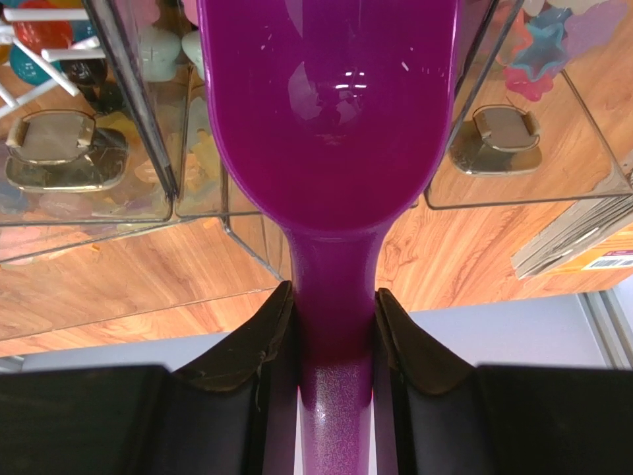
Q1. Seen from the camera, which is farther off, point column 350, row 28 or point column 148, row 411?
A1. Point column 350, row 28.

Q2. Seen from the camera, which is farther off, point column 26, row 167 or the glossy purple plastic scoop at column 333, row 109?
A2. Point column 26, row 167.

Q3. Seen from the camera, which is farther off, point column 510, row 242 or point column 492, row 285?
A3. Point column 492, row 285.

